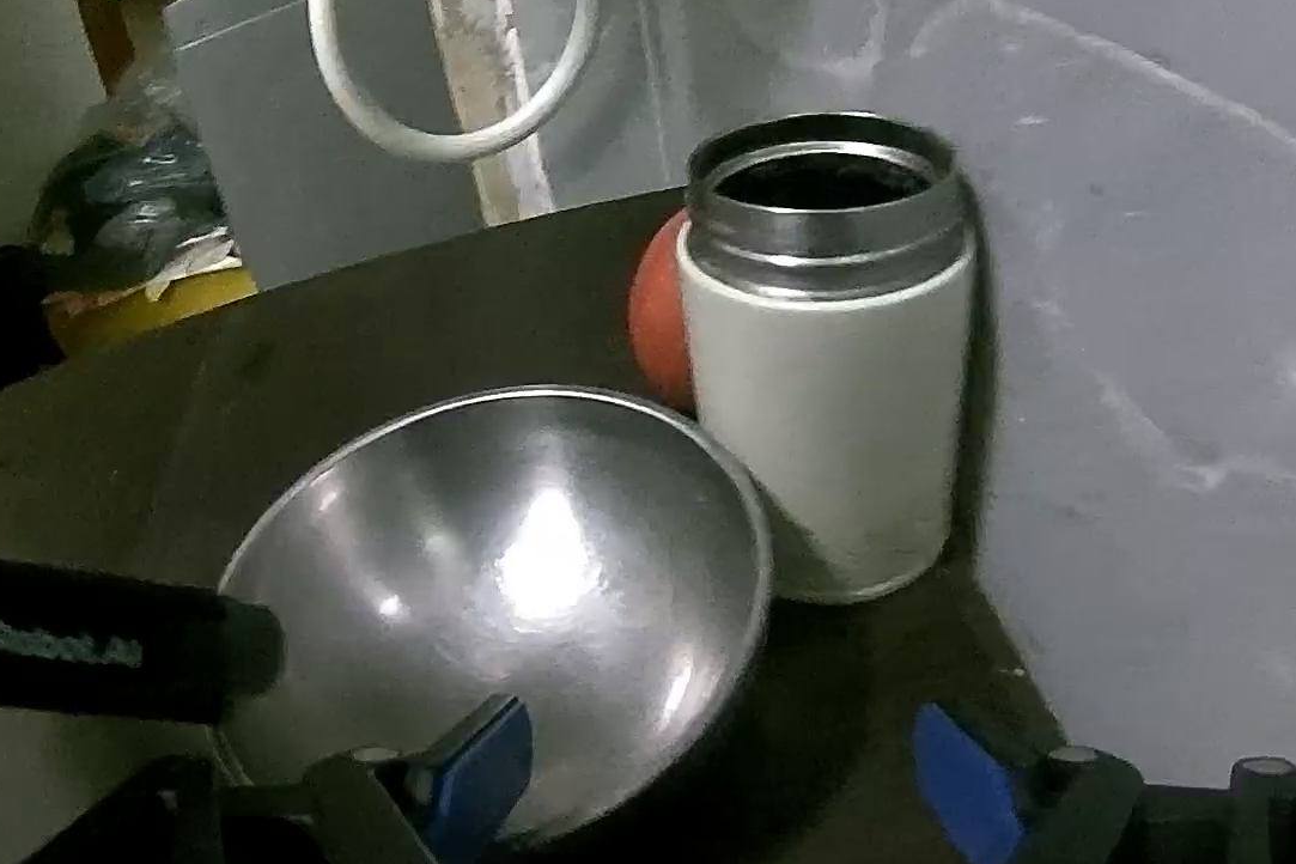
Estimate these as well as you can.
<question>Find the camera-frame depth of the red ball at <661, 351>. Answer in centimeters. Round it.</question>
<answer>Approximately 26 cm</answer>
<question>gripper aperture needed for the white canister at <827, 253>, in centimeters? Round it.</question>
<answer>Approximately 6 cm</answer>
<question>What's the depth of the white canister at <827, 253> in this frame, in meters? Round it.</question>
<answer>Approximately 0.16 m</answer>
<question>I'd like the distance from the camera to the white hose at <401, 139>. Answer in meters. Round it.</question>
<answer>Approximately 0.49 m</answer>
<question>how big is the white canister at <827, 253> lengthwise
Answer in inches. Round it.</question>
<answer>Approximately 5 in</answer>
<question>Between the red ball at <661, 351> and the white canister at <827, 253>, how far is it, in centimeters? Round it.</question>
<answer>Approximately 10 cm</answer>
